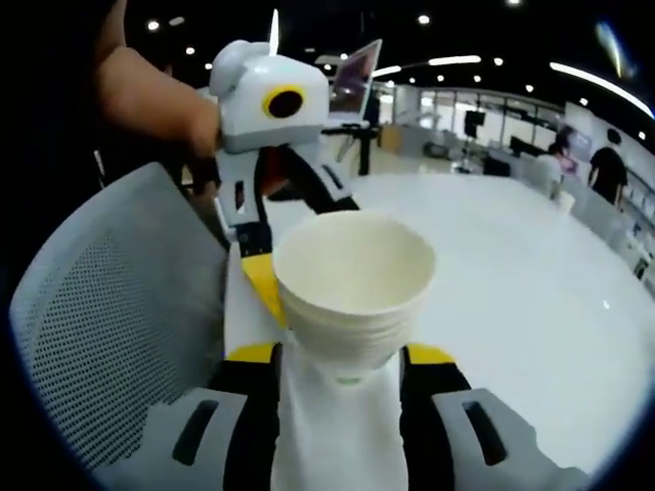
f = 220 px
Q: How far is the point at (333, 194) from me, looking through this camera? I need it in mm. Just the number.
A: 172
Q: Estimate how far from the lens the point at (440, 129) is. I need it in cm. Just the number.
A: 483.9
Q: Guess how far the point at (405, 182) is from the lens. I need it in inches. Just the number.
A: 22.2
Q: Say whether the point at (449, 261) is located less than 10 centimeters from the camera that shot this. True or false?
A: False
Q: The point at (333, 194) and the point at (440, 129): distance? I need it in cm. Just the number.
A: 641.8
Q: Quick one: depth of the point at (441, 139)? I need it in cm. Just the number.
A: 483.8
